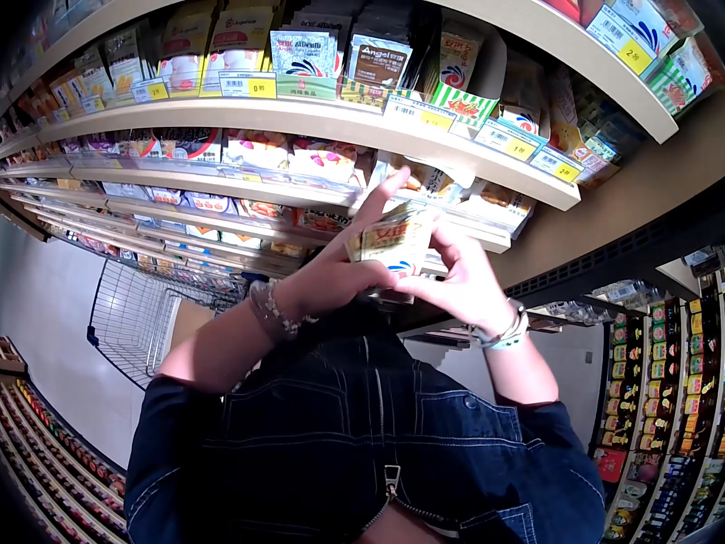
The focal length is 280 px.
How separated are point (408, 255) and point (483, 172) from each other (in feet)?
0.620

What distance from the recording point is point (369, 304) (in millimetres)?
761

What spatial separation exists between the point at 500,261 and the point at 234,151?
0.549 meters

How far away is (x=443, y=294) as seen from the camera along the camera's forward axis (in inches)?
9.16

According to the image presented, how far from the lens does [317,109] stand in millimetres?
284

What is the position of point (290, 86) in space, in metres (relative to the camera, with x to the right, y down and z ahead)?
(-0.088, -0.216, 0.268)

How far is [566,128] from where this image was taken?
256 mm

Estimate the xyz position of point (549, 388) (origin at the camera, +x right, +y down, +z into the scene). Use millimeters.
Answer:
(235, 151, 274)

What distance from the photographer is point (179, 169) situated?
44.8 cm

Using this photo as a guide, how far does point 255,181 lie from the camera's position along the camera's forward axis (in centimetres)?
46.4

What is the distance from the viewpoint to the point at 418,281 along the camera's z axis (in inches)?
9.42

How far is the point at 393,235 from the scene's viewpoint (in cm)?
20.6

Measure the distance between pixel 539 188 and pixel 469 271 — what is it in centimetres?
20.6

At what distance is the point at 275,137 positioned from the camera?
400 millimetres

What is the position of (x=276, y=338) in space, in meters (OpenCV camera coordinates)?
(-0.080, 0.061, 0.245)
